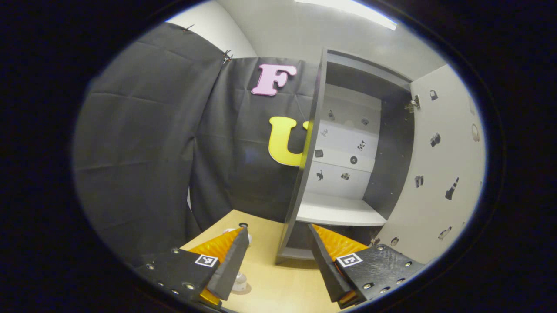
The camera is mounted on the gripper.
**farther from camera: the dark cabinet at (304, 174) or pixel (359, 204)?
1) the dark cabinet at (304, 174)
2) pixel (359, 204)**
2

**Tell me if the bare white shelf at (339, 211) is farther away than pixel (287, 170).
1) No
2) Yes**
1

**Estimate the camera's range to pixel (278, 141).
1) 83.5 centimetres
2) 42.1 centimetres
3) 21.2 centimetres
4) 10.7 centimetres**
1

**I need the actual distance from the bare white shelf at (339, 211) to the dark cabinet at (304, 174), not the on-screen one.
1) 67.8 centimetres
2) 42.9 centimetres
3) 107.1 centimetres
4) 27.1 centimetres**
4

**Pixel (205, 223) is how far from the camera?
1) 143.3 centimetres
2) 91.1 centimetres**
2

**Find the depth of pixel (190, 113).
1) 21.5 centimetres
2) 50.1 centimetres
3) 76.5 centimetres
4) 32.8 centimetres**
3

